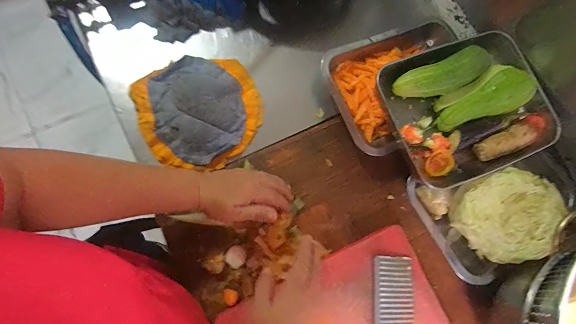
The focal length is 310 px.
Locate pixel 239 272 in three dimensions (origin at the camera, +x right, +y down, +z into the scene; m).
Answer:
(-0.070, 0.157, 0.439)

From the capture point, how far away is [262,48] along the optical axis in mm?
532

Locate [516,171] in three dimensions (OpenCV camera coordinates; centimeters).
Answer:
(33.0, 1.3, 44.4)

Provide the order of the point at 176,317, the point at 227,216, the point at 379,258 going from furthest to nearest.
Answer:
the point at 379,258
the point at 227,216
the point at 176,317

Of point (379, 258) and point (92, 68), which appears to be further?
point (92, 68)

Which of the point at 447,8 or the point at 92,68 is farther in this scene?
the point at 447,8

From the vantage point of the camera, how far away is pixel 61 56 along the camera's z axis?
136.4cm

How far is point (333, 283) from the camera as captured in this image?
437mm

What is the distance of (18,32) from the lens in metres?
1.38

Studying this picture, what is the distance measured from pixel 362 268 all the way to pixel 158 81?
0.42m

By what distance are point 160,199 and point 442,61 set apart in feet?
1.50

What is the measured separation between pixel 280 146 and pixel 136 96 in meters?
0.24

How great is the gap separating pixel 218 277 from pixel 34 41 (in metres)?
1.57

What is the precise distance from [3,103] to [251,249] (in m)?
1.48

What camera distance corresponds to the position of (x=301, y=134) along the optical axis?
50.1 centimetres

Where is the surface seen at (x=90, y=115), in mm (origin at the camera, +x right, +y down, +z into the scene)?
(-837, -196, 1297)

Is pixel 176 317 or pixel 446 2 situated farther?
pixel 446 2

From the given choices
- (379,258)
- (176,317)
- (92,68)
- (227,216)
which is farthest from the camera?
(92,68)

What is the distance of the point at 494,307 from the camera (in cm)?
42.9

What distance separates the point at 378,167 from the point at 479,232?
0.553 feet

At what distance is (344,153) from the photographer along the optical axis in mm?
503

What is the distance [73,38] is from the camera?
47.3cm

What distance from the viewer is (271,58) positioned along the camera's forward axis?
1.700ft
